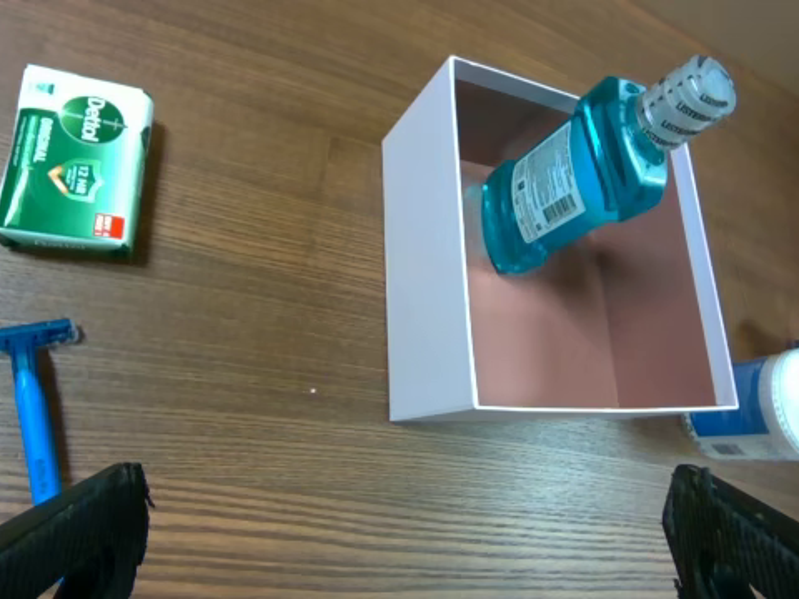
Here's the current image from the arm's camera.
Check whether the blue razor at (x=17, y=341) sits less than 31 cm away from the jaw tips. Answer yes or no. yes
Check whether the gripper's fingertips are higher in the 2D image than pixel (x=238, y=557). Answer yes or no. yes
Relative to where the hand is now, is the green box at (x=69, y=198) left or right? left
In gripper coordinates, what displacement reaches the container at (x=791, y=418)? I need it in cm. right 26.0 cm / down 16.0 cm / forward 22.1 cm
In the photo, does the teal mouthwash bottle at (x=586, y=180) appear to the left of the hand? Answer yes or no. no
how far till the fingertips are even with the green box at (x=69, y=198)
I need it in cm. 17.3 cm
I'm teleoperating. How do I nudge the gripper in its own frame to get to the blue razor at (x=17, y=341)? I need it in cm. left 17.3 cm / down 4.9 cm / forward 13.3 cm
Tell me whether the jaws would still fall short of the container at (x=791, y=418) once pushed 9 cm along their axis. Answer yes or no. yes
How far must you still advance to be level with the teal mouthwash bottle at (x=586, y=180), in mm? 225 mm
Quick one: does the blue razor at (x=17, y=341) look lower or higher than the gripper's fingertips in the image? higher
